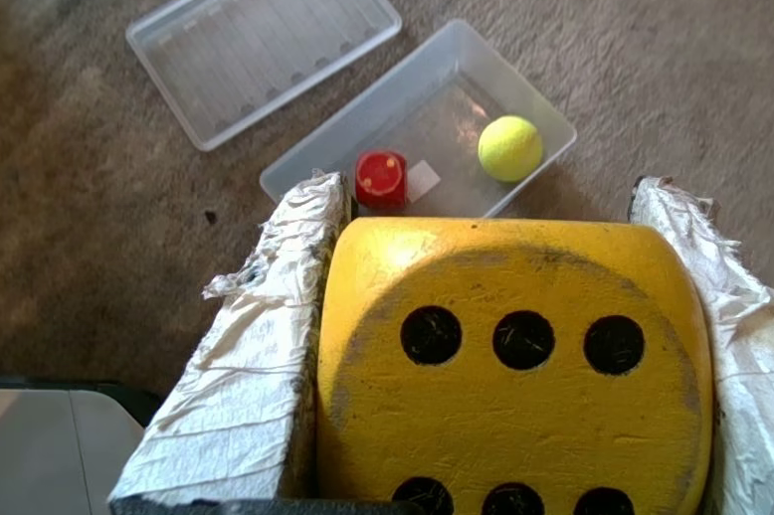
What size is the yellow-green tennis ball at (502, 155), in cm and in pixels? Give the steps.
Real size ~ 6.6 cm
Endpoints: (486, 172), (533, 125)
Apparent size = sqrt((533 - 486)**2 + (172 - 125)**2) = 66 px
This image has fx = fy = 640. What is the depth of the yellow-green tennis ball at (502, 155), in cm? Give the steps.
Distance = focal length * real size / apparent size = 640 * 6.6 / 66 = 64.0 cm
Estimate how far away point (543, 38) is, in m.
0.742
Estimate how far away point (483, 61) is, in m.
0.682
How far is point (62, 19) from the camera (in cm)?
75.9
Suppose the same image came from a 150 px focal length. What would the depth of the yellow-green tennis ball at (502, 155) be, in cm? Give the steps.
Distance = focal length * real size / apparent size = 150 * 6.6 / 66 = 15.0 cm
